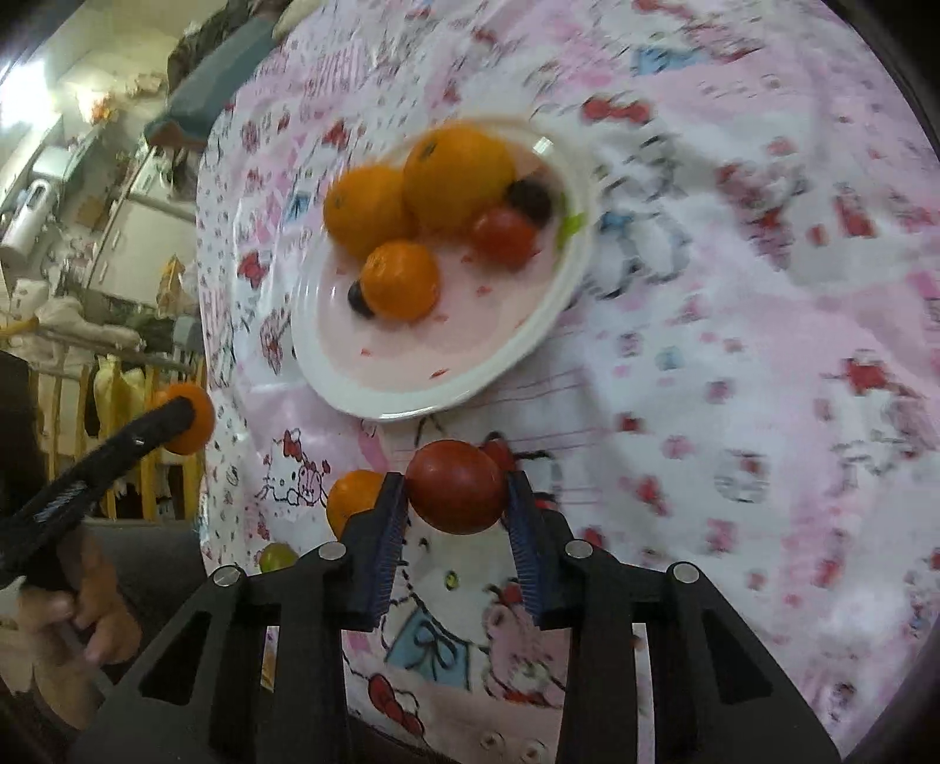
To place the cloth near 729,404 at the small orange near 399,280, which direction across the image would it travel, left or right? left
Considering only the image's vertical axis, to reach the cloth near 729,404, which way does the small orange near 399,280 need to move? down
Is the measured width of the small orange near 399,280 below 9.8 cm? yes
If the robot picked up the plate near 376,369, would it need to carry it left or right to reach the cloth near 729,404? right
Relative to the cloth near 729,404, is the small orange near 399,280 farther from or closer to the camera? farther
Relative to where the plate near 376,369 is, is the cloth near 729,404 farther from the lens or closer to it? closer
